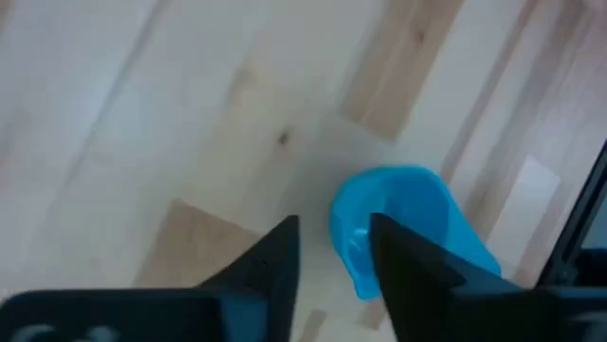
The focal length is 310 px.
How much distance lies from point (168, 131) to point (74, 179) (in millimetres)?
53

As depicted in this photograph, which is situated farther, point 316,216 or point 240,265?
point 316,216

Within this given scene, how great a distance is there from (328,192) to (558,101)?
0.204 meters

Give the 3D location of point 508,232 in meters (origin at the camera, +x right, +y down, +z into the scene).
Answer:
(0.157, 0.045, 0.236)

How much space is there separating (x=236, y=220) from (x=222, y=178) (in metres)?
0.027

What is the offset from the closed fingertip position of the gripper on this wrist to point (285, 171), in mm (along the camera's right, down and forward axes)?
(-23, -21, 83)

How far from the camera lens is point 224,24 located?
175mm

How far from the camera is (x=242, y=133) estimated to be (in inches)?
7.20

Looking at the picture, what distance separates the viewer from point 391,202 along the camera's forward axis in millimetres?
187

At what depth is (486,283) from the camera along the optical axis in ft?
0.194

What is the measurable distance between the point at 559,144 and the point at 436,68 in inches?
5.10

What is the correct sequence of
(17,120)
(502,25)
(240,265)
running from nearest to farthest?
(240,265) < (17,120) < (502,25)

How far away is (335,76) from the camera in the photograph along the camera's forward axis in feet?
0.624

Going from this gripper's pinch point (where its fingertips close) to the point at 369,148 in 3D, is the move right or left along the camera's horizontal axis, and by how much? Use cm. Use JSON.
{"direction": "right", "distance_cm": 3.2}

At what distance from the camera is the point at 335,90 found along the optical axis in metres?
0.193

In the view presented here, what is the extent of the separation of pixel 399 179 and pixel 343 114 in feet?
0.179

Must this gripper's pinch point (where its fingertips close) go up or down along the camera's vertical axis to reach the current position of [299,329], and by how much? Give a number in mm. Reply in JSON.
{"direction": "down", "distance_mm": 83}

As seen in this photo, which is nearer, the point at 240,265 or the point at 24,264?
the point at 240,265

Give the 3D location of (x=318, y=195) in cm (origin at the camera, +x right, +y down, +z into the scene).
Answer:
(0.8, 1.3, 19.9)

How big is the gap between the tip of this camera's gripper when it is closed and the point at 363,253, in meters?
0.079

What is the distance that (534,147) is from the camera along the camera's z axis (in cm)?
23.3

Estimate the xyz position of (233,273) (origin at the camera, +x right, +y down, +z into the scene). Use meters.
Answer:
(-0.015, 0.021, 0.064)

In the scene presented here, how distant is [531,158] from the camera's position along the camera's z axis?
23.3 centimetres

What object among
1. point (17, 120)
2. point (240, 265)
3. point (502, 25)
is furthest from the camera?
point (502, 25)

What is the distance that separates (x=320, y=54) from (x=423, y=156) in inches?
3.96

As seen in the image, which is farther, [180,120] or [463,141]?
[463,141]

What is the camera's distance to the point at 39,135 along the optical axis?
153 millimetres
